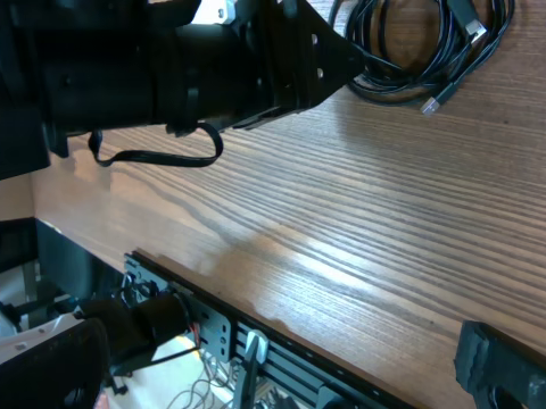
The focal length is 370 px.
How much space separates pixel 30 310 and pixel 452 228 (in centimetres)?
185.5

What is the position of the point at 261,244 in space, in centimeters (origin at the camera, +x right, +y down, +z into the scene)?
(-1.3, 4.7, 42.7)

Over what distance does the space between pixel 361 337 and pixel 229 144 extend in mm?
254

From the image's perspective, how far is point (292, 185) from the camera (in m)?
0.38

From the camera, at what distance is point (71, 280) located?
5.273 ft

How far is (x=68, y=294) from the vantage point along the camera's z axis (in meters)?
1.66

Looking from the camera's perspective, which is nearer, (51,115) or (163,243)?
(51,115)

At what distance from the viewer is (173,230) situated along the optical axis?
529 millimetres

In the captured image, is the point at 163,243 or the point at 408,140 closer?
the point at 408,140

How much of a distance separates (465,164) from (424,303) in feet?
0.42

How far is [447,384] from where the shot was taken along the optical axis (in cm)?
31.9

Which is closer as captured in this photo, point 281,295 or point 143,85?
point 143,85

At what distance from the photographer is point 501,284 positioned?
0.910 feet

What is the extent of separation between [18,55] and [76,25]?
0.03 m

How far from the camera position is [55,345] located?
0.08 m

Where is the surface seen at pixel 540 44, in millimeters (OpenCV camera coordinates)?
(178, -106, 235)

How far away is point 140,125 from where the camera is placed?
7.85 inches
